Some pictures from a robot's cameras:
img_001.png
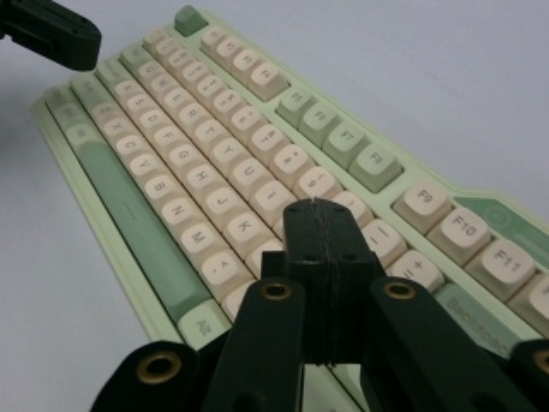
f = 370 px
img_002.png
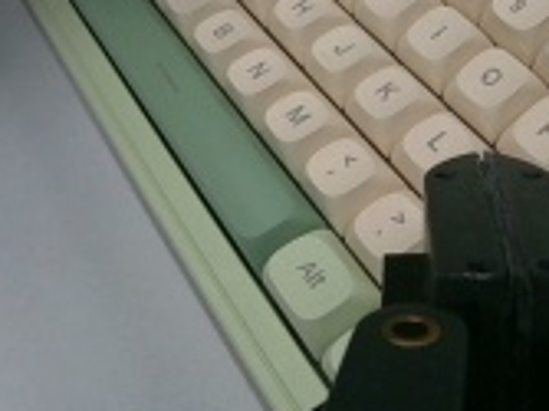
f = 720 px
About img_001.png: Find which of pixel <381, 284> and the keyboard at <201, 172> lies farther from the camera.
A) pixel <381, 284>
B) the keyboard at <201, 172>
B)
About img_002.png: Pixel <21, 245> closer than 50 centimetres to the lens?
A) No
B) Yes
B)
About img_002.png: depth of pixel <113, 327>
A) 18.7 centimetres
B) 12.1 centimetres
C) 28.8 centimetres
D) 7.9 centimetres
A)
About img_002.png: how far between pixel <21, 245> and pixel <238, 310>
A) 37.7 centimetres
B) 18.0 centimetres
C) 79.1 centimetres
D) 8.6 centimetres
D)
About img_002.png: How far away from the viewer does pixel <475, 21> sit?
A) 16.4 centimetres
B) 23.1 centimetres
A)
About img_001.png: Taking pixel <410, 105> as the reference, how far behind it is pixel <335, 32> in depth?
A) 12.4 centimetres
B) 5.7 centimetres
B)
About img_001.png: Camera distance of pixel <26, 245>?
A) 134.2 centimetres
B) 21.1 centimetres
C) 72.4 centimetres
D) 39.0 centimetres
B)
